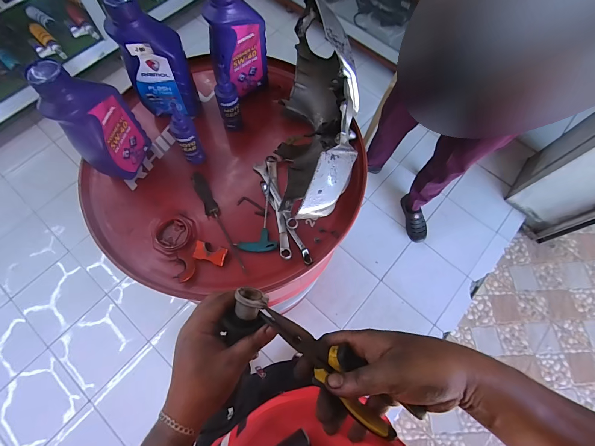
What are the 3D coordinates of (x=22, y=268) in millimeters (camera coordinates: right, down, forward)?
(-1524, 254, 1595)

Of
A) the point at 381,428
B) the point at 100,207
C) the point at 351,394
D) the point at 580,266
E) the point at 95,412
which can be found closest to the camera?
the point at 351,394

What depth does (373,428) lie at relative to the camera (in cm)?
28.9

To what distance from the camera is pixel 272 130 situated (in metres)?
0.660

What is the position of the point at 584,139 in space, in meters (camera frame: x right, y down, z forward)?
(1.225, -0.355, 1.288)

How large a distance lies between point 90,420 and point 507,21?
7.332ft

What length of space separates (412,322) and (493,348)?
1.370 feet

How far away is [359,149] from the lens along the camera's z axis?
626 millimetres

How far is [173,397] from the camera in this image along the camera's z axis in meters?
0.287

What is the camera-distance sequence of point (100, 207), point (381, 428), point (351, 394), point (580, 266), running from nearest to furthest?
point (351, 394)
point (381, 428)
point (100, 207)
point (580, 266)

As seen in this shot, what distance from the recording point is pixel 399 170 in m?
1.698

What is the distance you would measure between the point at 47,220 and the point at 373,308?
164.0cm

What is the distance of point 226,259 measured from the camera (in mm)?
543

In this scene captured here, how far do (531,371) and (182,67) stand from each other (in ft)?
6.253

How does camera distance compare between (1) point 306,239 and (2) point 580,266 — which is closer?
(1) point 306,239

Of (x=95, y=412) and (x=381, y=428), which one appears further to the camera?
(x=95, y=412)

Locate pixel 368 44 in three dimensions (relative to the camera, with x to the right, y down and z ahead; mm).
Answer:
(457, -1147, 1898)

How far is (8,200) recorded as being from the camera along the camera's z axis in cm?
158.9

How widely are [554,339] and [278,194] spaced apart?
5.831ft

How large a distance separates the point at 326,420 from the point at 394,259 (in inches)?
51.22

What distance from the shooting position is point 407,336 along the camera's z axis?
0.275 metres

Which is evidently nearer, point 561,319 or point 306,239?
point 306,239

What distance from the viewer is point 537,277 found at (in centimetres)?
167.8
